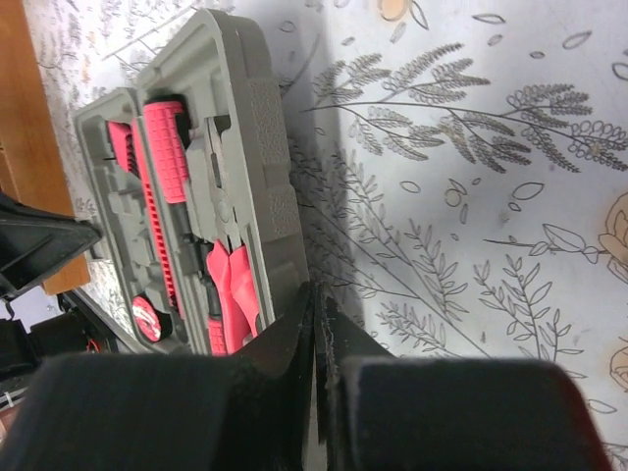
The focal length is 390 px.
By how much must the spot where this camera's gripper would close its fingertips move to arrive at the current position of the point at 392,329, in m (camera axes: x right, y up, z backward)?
(0.033, -0.020, -0.017)

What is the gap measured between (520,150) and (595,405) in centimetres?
8.2

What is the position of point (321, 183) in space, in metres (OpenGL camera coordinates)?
(0.002, 0.025, -0.170)

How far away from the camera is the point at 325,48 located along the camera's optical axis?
0.488 feet

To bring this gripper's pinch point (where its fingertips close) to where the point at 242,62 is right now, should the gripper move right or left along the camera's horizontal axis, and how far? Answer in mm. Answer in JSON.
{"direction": "left", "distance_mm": 25}

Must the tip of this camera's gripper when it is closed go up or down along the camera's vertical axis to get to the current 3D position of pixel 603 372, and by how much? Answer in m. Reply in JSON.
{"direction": "down", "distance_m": 0.021}

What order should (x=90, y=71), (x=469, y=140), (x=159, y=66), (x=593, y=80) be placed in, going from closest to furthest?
(x=593, y=80) < (x=469, y=140) < (x=159, y=66) < (x=90, y=71)

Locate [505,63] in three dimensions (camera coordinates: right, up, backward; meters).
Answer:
(0.054, 0.050, -0.108)

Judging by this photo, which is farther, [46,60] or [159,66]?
[46,60]

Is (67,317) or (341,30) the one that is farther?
(67,317)

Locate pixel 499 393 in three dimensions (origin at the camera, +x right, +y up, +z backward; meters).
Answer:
(0.015, -0.013, -0.031)

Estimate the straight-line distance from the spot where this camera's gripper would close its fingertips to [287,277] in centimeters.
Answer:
1.2

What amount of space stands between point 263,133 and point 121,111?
162mm

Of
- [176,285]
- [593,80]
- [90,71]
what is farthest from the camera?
[90,71]

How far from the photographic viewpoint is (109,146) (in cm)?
31.0

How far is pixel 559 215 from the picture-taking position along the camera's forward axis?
11.0cm

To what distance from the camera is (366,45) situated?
0.14m

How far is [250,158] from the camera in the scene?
13.5 cm

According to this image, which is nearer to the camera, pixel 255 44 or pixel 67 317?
pixel 255 44

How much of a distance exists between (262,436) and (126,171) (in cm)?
28.7

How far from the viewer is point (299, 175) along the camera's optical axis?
17.8 cm

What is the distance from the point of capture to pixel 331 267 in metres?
0.18

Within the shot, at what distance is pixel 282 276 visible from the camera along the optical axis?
14.8 cm

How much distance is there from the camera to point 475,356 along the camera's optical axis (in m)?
0.14

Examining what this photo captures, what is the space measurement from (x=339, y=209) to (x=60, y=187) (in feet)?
1.35

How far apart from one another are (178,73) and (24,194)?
352 millimetres

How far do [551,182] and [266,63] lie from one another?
10.1 cm
